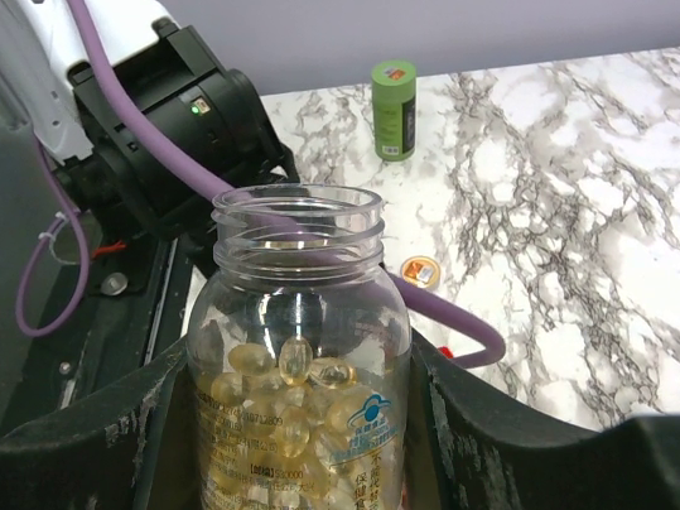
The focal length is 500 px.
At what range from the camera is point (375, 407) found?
0.319 ft

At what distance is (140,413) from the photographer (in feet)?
0.272

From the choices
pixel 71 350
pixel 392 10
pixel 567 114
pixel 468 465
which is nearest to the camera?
pixel 468 465

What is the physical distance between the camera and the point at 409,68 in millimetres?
551

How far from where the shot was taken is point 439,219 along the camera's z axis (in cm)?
55.1

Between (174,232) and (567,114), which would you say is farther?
(567,114)

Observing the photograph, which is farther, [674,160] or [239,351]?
[674,160]

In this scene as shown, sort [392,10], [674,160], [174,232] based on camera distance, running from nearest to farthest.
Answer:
[174,232] < [674,160] < [392,10]

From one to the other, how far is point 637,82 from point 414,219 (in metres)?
0.378

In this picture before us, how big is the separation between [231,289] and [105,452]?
41 millimetres

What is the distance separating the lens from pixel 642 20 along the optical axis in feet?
2.355

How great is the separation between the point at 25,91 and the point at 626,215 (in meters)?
0.581

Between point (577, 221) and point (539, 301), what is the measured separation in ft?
0.377

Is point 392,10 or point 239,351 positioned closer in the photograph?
point 239,351

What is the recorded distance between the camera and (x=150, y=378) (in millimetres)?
99

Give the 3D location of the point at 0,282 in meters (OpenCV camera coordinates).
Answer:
(-0.393, 0.031, 0.556)

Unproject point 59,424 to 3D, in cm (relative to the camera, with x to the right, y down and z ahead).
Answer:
(-4.4, 2.7, 7.6)

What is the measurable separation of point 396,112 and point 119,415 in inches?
20.81

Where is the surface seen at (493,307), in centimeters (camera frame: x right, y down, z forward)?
(14.6, 5.0, 47.4)

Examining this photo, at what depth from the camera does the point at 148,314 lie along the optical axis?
511mm

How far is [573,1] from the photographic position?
693 mm

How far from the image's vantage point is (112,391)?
9.2 cm

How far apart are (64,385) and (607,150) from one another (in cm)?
64.3
